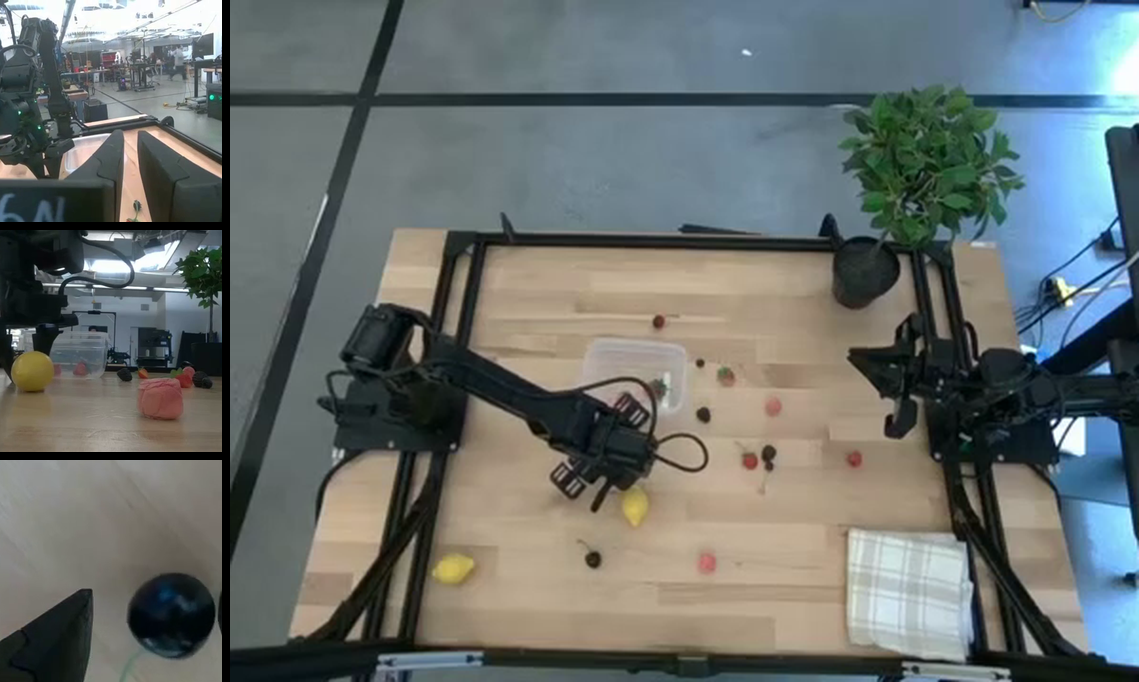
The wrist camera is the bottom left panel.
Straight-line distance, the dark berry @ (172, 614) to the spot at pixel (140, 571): 0.020m.
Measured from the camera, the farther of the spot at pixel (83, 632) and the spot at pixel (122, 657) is the spot at pixel (122, 657).
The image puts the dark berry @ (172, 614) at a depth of 0.089m.
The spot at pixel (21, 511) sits 0.108m from the camera.
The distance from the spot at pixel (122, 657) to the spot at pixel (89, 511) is 0.052m.
